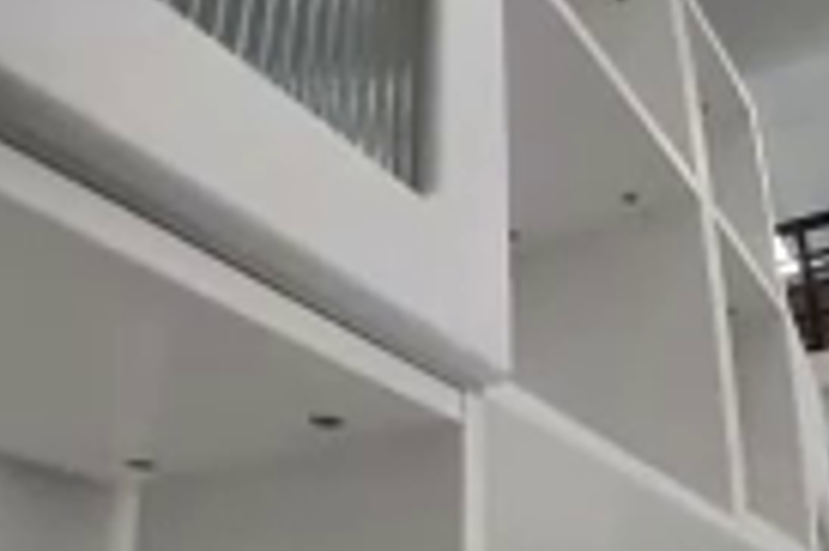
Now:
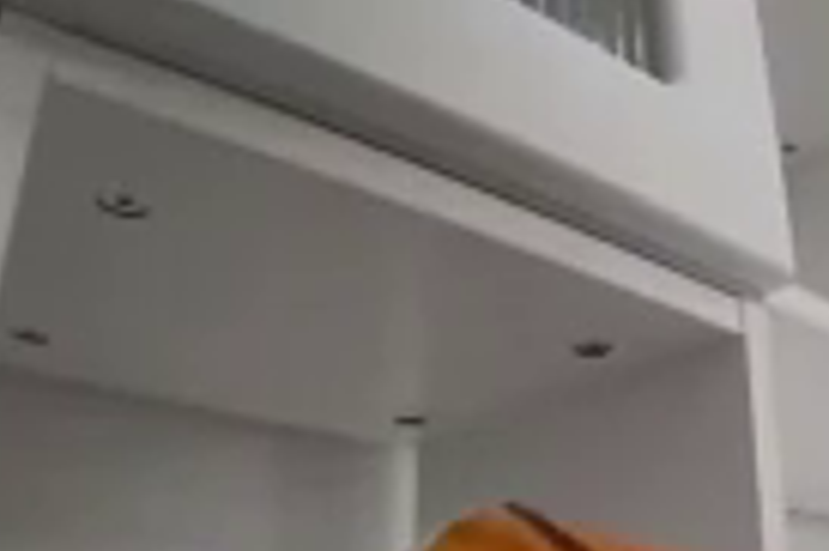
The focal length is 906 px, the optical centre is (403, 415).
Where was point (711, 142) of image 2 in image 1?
[454, 249]
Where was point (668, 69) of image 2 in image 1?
[425, 180]
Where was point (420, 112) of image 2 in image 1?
[213, 205]
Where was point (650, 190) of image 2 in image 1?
[397, 290]
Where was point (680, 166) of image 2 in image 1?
[425, 270]
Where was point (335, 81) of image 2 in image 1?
[143, 170]
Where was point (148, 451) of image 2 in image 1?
out of view
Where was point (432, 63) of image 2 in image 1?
[229, 161]
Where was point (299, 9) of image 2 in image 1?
[120, 98]
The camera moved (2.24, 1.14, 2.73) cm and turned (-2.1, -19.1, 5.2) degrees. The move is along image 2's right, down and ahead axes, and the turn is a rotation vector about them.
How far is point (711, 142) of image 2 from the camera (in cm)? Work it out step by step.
Same point in image 1: (454, 249)
Lens distortion: too large to triangulate
Estimated depth ≈ 32.0 cm
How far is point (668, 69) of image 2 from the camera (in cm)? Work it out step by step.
Same point in image 1: (425, 180)
Lens distortion: too large to triangulate
Estimated depth ≈ 31.8 cm
